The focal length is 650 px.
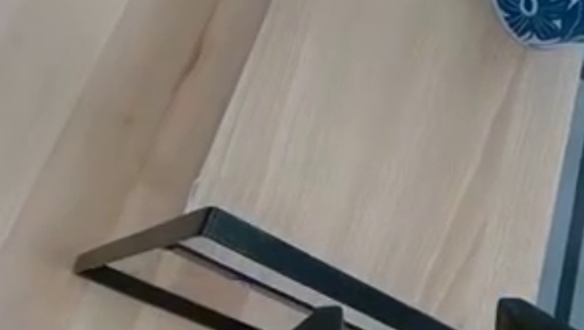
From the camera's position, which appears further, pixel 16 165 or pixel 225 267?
pixel 16 165

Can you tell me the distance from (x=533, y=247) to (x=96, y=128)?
257 mm

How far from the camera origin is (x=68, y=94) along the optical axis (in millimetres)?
382

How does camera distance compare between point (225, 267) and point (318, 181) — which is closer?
point (225, 267)

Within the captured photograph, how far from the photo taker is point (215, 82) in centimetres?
43.2

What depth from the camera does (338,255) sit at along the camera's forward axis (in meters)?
0.277

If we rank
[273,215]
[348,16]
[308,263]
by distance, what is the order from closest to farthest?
[308,263] → [273,215] → [348,16]

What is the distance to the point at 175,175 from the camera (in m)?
0.404

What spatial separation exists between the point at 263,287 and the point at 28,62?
210mm

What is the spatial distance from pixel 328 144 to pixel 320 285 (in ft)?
0.254

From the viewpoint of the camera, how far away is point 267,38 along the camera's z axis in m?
0.281

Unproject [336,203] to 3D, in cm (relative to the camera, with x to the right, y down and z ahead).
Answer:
(2.0, 1.7, 28.2)

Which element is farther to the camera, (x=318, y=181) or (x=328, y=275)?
(x=318, y=181)

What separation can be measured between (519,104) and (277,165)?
0.540 feet

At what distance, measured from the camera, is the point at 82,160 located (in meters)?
0.378

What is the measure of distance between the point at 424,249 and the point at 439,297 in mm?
24

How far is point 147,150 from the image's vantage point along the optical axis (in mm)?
399

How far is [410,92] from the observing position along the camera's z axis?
0.318 metres

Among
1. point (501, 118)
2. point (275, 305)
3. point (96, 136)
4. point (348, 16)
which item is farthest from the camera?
point (275, 305)

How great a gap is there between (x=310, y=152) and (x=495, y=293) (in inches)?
4.96

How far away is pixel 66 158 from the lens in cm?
37.4

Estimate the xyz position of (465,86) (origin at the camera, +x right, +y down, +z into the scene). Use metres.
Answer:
(0.092, -0.041, 0.339)

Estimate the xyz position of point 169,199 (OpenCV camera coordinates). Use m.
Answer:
(-0.073, 0.022, 0.398)
